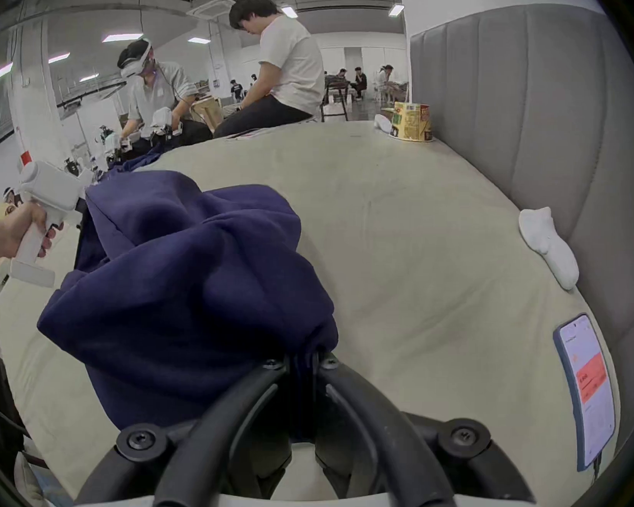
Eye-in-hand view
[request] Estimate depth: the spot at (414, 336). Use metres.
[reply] Around 0.149 metres.
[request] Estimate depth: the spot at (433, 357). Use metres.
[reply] Around 0.134 metres.
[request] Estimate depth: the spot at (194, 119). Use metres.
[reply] Around 1.085 metres.
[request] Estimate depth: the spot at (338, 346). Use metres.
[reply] Around 0.150 metres.
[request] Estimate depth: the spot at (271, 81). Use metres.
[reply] Around 0.806 metres.
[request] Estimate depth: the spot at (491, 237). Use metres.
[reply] Around 0.220 metres.
